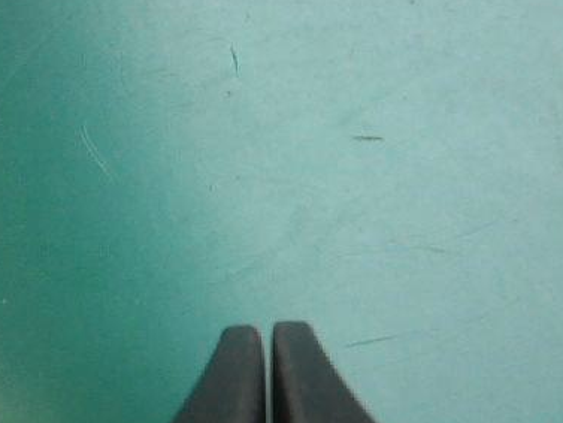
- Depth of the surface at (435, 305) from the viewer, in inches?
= 9
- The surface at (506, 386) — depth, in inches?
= 8
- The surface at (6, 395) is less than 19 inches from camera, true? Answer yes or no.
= Yes.
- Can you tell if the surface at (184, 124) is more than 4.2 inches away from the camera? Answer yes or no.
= Yes.
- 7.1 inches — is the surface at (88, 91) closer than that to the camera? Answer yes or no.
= No.
